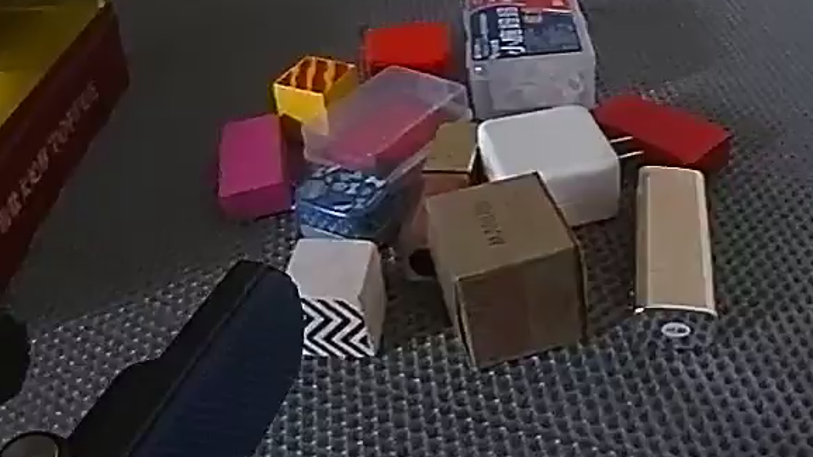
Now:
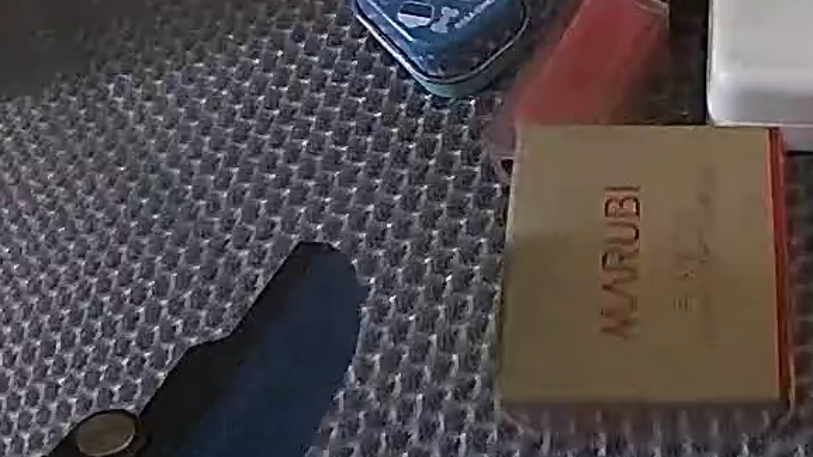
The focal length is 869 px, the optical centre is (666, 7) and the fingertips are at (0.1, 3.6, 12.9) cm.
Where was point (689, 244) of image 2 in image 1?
[516, 211]
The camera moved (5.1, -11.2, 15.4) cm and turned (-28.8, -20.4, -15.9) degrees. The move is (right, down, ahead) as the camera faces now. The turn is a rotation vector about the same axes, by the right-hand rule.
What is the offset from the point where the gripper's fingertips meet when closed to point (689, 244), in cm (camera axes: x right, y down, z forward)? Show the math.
Match in image 1: (516, 211)
Lens distortion: small
Without the rotation = (516, 211) rotated by (28.8, 20.4, 15.9) degrees = (844, -240)
Disparity in y = -240 − 244 = -484 px
Pixels from centre = -240 − 7 = -247 px
Depth = (focal length × move down − pixels from centre × move ahead) / disparity = (869 × (-11.2) − (-247) × 15.4) / (-484) = (-9732.8 − (-3803.8)) / (-484) = -5929 / (-484) = 12.2 cm
Right of the camera = (x − centre x) × depth / focal length = (689 − 666) × 12.2 / 869 = 0.3 cm
Down from the camera = (y − centre y) × depth / focal length = (244 − 7) × 12.2 / 869 = 3.3 cm
Offset = (right, down, depth) − fingertips = (0.3, 3.3, 12.2) − (0.1, 3.6, 12.9) = (0.2, -0.3, -0.7) cm
Is that point where the fingertips would close? yes
